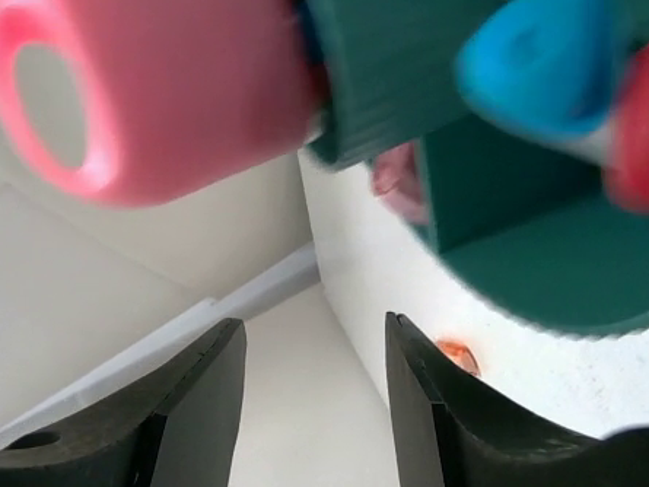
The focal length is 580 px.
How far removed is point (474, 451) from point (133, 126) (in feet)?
0.19

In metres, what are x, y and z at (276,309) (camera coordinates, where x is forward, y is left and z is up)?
(1.161, 0.096, -0.133)

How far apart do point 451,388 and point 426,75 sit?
0.05 m

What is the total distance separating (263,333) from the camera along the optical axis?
114.2cm

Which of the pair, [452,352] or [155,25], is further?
[452,352]

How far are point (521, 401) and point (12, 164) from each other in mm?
534

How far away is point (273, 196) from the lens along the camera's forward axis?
930 mm

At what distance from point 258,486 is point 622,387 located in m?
0.86

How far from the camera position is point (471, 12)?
0.08 m

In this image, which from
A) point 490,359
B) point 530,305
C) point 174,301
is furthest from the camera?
point 174,301

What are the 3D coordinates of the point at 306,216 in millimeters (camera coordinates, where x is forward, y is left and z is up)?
(1054, 32, 49)

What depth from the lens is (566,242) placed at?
0.432 ft

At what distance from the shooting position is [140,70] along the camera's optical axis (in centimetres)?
7.5

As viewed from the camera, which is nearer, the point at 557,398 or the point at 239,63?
the point at 239,63

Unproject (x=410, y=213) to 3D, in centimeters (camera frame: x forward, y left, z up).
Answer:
(14.8, -2.2, 0.8)

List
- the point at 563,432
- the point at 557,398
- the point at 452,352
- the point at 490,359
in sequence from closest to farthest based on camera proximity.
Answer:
the point at 563,432 → the point at 557,398 → the point at 490,359 → the point at 452,352

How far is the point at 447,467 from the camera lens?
61mm

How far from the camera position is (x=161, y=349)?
3.714 ft

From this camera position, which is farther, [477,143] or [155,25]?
[477,143]

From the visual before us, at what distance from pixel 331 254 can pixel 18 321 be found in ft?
1.51

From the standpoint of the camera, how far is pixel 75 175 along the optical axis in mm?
87

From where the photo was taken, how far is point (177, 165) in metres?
0.09

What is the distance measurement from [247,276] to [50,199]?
491 mm
